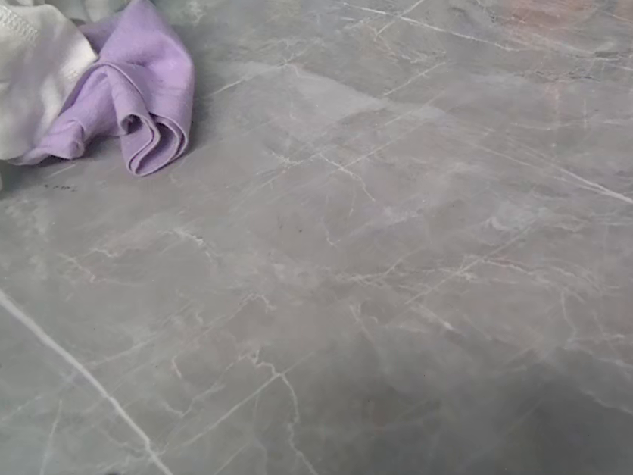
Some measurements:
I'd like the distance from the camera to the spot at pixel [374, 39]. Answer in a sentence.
Seen from the camera, the spot at pixel [374, 39] lies at a depth of 324 mm.
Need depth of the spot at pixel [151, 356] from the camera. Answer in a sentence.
From the look of it, the spot at pixel [151, 356] is 216 mm from the camera.
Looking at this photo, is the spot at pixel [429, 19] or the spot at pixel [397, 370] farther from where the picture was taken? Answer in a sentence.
Looking at the spot at pixel [429, 19] and the spot at pixel [397, 370], the one further back is the spot at pixel [429, 19].
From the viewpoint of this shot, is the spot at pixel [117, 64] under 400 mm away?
yes
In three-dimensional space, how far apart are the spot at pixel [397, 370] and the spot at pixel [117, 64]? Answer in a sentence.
Between the spot at pixel [397, 370] and the spot at pixel [117, 64], the distance is 212 mm.
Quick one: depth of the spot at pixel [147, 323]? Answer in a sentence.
The depth at the spot at pixel [147, 323] is 226 mm.
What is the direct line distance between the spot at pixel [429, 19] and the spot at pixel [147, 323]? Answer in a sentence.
The spot at pixel [147, 323] lies at a distance from the spot at pixel [429, 19] of about 247 mm.
